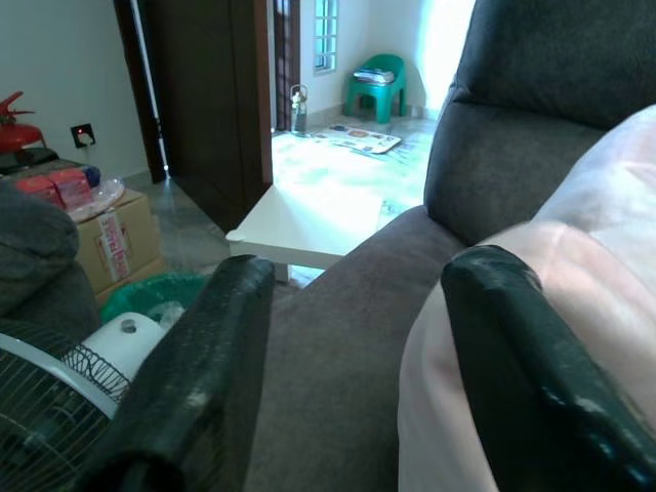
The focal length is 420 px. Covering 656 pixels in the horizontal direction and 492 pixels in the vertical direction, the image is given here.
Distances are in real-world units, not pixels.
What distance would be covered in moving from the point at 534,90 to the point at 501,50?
0.07m

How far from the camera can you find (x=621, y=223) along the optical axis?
259 millimetres

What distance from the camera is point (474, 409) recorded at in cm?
8.6

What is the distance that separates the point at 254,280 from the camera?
88mm

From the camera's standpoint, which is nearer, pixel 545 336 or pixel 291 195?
pixel 545 336

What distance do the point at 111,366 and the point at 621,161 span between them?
52.0 cm

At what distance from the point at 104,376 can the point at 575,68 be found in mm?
683

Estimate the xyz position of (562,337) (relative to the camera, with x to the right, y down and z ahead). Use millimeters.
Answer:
(36, 15, 63)

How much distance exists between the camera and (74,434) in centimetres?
50.9

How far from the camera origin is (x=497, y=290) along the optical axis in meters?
0.08

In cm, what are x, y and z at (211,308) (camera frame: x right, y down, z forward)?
(-2.0, 1.1, 7.1)

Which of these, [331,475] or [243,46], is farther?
[243,46]

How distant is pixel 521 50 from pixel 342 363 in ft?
1.51

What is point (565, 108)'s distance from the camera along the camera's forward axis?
53.7 centimetres

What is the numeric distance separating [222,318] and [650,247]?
0.26m

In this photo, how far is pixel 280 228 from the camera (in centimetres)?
102.6

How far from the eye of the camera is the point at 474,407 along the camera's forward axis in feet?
0.28

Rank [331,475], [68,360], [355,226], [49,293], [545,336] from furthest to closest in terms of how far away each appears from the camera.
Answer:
1. [355,226]
2. [49,293]
3. [68,360]
4. [331,475]
5. [545,336]

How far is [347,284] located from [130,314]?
0.37 m

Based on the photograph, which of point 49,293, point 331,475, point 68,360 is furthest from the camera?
point 49,293

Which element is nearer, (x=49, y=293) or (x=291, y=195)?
(x=49, y=293)

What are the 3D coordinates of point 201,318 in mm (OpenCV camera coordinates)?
(-21, 12, 68)

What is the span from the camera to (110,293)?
97.7 centimetres
